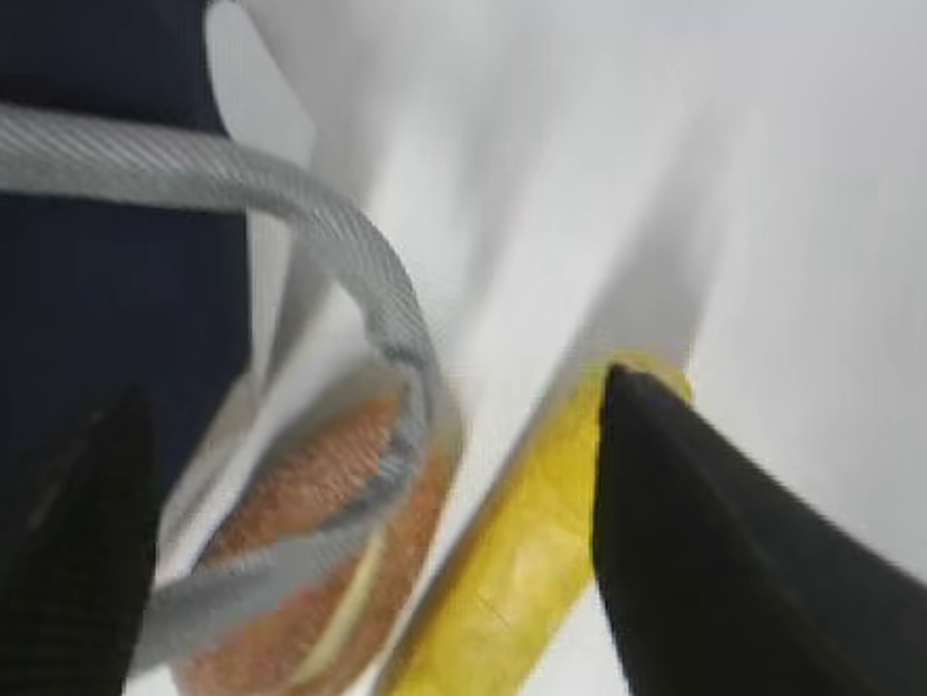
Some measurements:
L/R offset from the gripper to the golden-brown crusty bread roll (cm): left: 2
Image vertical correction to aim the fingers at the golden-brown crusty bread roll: down
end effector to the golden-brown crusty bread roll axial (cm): 13
